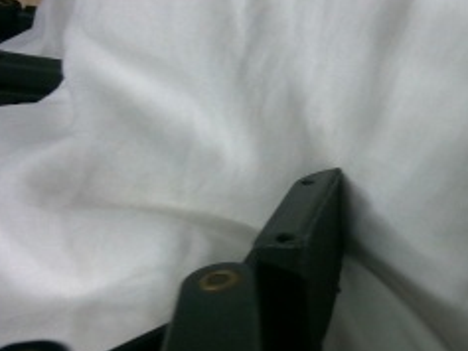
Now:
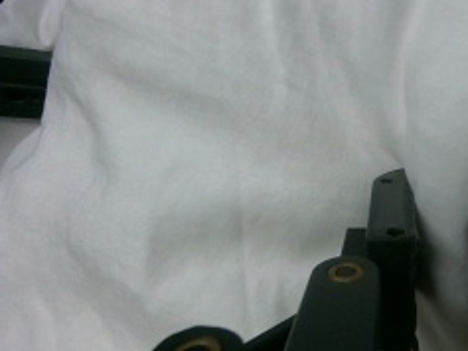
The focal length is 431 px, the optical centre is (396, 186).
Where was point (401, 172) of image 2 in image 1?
moved
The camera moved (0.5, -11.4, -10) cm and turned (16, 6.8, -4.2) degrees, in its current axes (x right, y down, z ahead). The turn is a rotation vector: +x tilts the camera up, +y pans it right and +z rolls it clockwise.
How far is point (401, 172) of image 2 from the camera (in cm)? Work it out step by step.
Same point in image 1: it moved, so can't triangulate
Estimated depth ≈ 10.5 cm
